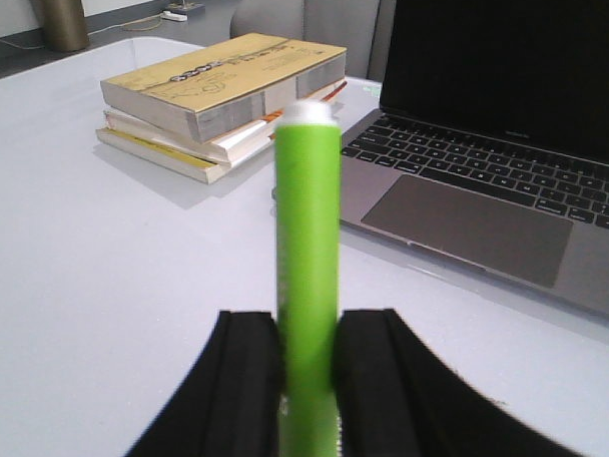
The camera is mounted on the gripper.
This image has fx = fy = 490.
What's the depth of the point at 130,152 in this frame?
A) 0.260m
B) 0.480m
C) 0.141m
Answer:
B) 0.480m
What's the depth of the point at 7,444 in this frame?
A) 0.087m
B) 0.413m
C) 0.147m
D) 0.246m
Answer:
D) 0.246m
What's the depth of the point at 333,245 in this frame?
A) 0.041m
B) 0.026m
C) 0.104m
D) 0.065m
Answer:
C) 0.104m
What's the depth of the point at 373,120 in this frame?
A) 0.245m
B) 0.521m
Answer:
B) 0.521m
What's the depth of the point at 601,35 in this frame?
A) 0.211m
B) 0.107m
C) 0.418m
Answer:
C) 0.418m
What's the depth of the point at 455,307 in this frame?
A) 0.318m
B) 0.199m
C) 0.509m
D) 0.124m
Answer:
A) 0.318m
